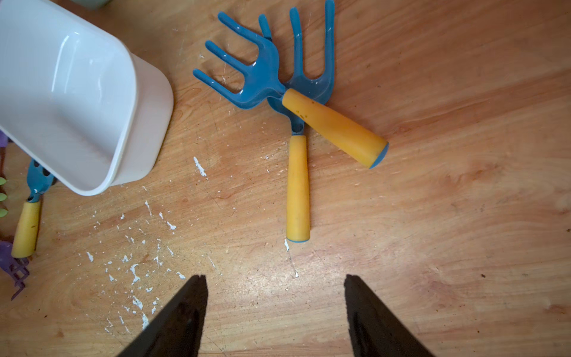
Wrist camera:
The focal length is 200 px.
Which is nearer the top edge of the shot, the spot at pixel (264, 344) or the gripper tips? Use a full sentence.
The gripper tips are nearer the top of the shot than the spot at pixel (264, 344).
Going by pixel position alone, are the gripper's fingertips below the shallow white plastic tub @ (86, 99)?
Yes.
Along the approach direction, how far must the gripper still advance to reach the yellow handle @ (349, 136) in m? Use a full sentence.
The fingertips would draw even with the yellow handle @ (349, 136) after a forward move of 0.101 m.
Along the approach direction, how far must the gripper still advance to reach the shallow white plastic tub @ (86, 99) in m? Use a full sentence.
The fingertips would draw even with the shallow white plastic tub after a forward move of 0.255 m.
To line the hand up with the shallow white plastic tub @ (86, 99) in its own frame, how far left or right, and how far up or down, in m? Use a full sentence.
Aligning the claw with the shallow white plastic tub @ (86, 99) in the gripper's frame takes 0.298 m to the left and 0.047 m up.
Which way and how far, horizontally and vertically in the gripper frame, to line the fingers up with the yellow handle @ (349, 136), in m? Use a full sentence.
Aligning the claw with the yellow handle @ (349, 136) in the tool frame takes 0.057 m to the right and 0.039 m up.
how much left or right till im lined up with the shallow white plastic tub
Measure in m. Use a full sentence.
The left/right displacement of the shallow white plastic tub relative to the tool tip is 0.298 m to the left.
